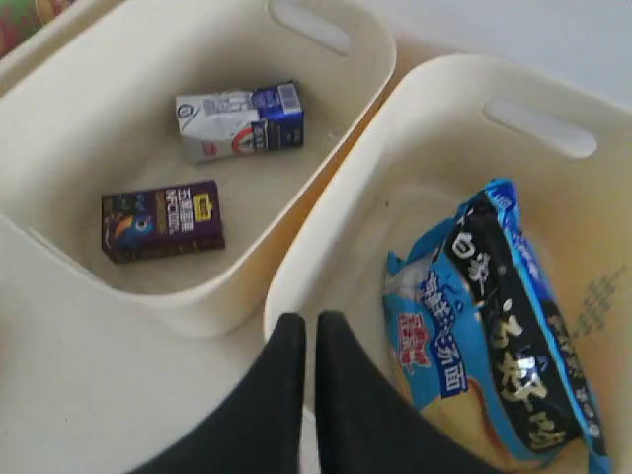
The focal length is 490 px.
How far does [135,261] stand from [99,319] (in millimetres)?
50

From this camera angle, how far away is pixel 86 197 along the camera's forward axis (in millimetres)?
383

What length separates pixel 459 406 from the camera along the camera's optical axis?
274mm

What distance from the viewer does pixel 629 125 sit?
0.951 ft

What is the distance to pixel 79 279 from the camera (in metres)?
0.384

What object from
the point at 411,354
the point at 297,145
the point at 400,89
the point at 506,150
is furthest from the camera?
the point at 297,145

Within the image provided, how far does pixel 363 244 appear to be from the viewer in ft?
1.309

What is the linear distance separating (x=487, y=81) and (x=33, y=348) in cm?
36.9

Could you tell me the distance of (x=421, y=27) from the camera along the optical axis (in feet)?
1.068

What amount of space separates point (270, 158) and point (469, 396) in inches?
10.11

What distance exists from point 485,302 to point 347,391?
0.216 metres

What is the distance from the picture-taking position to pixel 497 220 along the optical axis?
0.284 m

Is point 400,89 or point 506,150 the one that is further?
point 506,150

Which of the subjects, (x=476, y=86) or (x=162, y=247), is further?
(x=162, y=247)

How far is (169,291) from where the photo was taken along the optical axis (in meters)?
0.380

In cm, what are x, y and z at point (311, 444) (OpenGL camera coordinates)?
(-0.1, -4.8, -10.3)

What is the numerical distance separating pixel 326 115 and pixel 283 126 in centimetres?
4.4

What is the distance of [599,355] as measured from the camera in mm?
271

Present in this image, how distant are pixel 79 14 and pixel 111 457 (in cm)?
29.5

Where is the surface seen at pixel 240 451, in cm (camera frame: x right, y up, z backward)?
(-0.9, -3.0, -6.3)

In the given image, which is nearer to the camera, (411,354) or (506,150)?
(411,354)

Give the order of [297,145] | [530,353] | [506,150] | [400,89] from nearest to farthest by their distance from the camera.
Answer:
[530,353] < [400,89] < [506,150] < [297,145]

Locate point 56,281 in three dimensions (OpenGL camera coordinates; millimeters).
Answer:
(-201, -51, -383)
